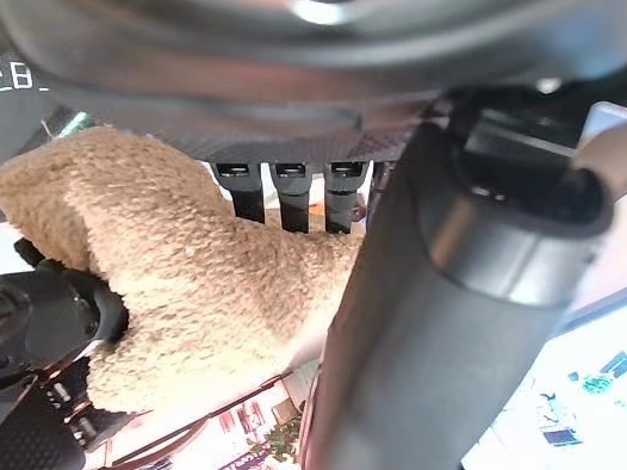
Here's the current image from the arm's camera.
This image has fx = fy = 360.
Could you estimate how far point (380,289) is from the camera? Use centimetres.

6.2 centimetres

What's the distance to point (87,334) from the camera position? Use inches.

4.9 inches

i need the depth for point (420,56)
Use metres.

0.050 metres

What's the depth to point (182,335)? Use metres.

0.124 metres

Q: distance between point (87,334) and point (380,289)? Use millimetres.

114 millimetres

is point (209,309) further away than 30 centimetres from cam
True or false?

false

